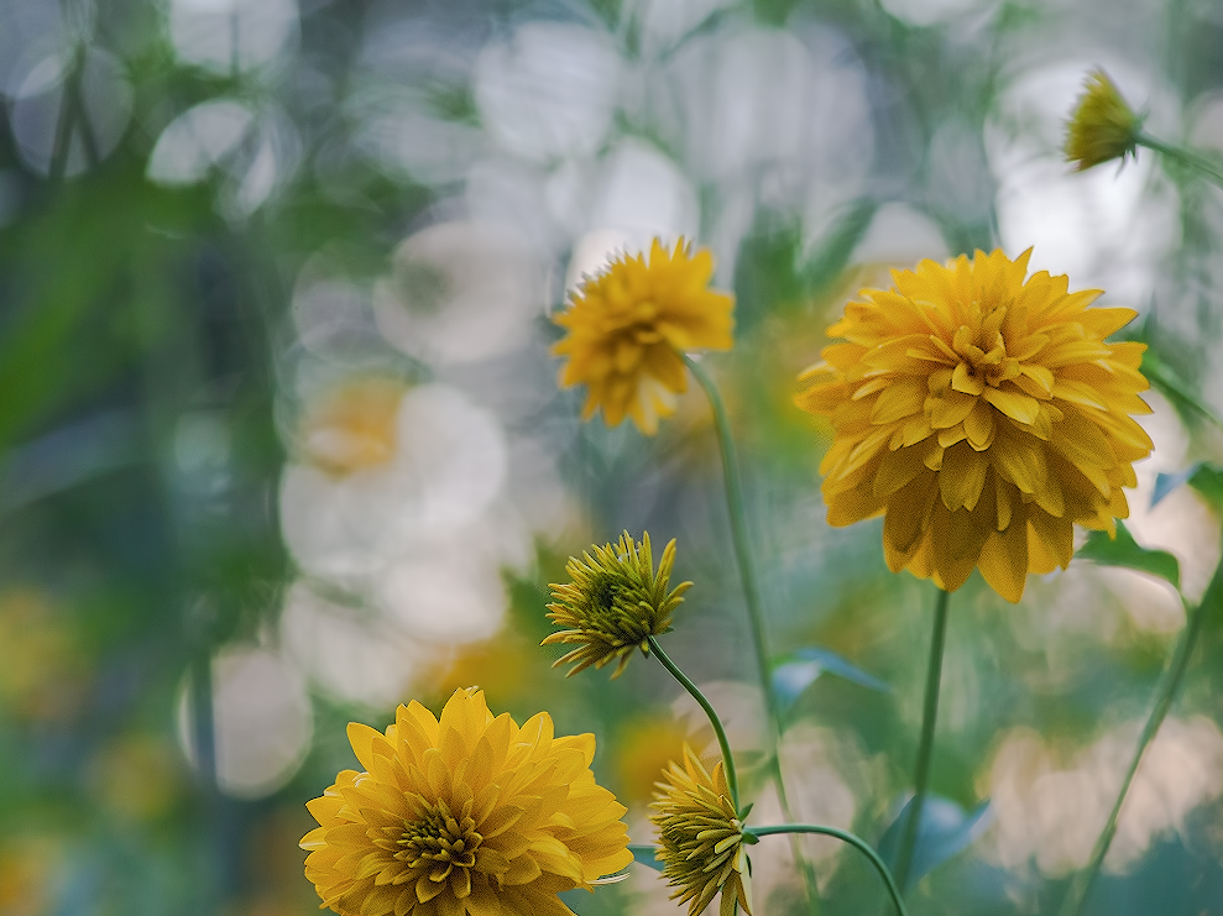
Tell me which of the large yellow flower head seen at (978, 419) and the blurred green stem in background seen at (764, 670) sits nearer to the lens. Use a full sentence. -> Of the large yellow flower head seen at (978, 419) and the blurred green stem in background seen at (764, 670), the camera is closer to the large yellow flower head.
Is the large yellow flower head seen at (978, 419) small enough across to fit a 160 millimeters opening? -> yes
